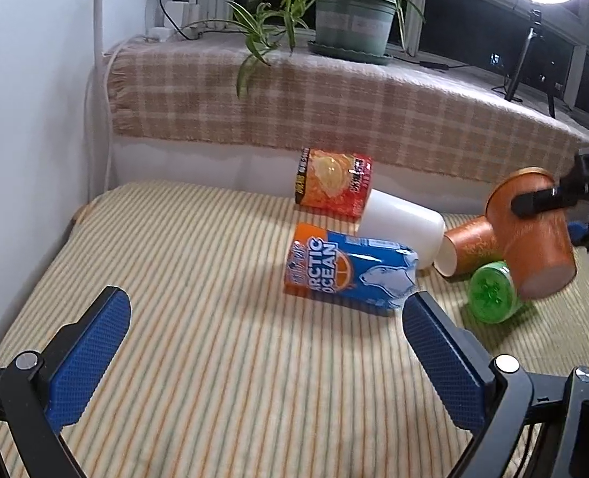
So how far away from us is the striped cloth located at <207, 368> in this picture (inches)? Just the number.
9.9
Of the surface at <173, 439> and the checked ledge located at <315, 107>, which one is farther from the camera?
checked ledge located at <315, 107>
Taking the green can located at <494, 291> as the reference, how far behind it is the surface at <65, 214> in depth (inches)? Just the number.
3.2
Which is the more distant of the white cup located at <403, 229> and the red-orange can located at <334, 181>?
red-orange can
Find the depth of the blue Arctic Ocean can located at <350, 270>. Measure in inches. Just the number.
11.8
